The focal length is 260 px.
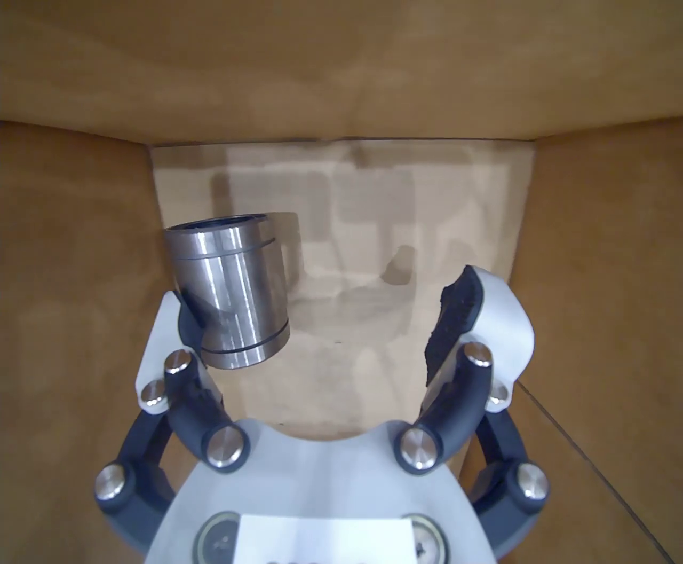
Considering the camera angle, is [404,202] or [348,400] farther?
[348,400]

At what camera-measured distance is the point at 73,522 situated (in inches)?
3.80

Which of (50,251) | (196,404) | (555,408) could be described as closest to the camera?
(196,404)

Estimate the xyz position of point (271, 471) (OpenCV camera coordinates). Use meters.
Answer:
(-0.013, 0.042, 0.054)

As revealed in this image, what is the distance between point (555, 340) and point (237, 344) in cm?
17.3

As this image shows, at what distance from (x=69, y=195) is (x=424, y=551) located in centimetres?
16.7

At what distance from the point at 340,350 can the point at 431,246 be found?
91 millimetres

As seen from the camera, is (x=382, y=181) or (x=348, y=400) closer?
(x=382, y=181)

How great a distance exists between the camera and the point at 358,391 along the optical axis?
189mm

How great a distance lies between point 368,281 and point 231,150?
4.26 inches

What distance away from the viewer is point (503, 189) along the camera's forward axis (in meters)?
0.14

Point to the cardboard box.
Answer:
(342, 69)

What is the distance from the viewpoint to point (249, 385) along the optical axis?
19.0 centimetres

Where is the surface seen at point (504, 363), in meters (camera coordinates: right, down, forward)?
(0.054, 0.027, 0.075)

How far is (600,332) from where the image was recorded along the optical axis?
0.11 meters

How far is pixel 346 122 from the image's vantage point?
0.11 metres

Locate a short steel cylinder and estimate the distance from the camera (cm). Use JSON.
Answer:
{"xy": [227, 291], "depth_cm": 10.4}

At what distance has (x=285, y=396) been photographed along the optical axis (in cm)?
19.3

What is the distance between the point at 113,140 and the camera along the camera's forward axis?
0.12 m
